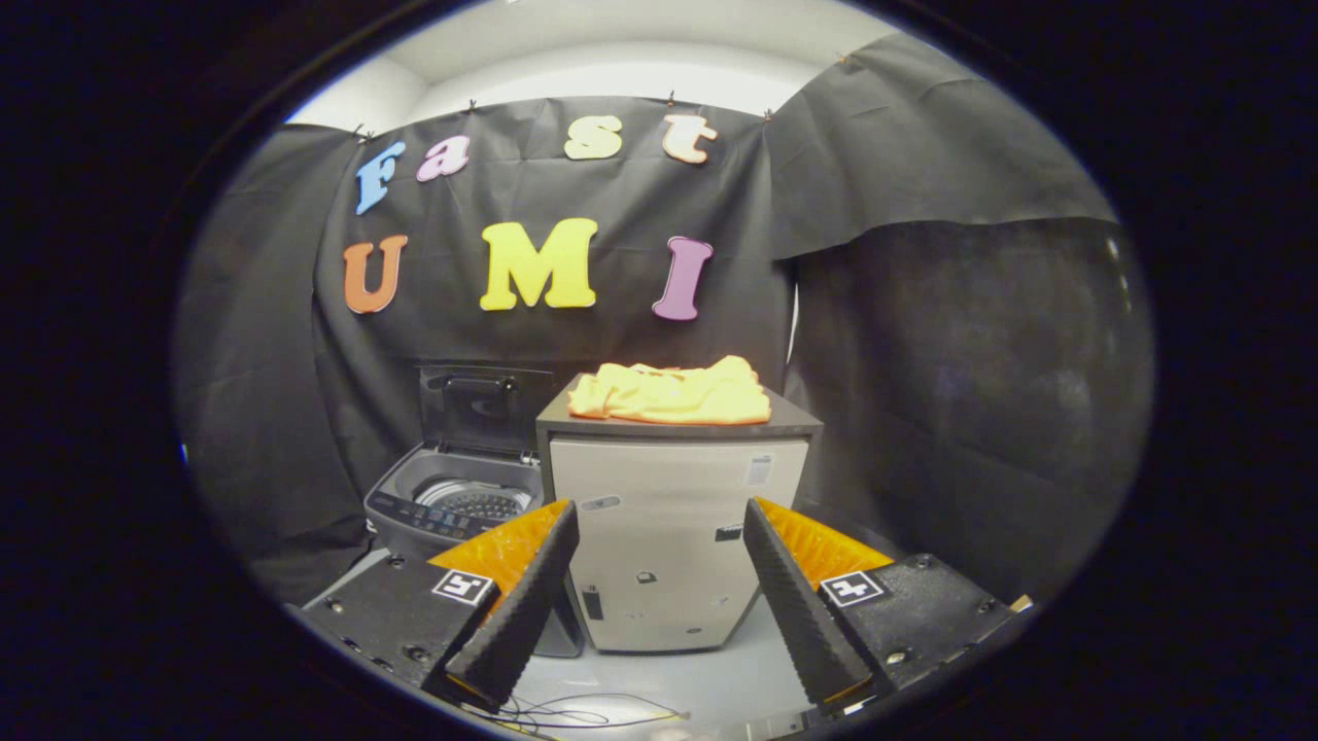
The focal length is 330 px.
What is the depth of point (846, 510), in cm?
71.0
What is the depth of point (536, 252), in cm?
86.9
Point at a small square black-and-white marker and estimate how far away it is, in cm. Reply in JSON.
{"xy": [848, 588], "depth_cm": 6.2}
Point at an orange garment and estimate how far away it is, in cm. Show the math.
Pixel: (712, 394)
Edge pixels: (574, 390), (761, 390)
Size in the image = 761 - 574 = 187 px
Physical size: about 26.0 cm
Distance = focal length * physical size / size in the image = 330 * 26.0 / 187 = 45.9 cm
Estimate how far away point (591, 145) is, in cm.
80.0
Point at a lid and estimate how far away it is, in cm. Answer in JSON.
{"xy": [482, 402], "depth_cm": 64.6}
